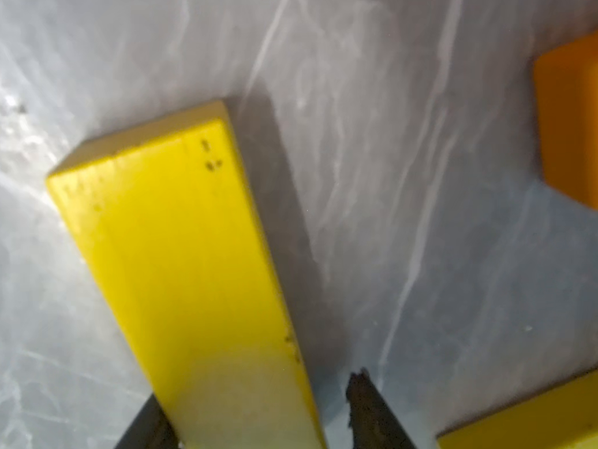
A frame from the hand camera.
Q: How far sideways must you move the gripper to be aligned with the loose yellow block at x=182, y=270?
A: 1.5 centimetres left
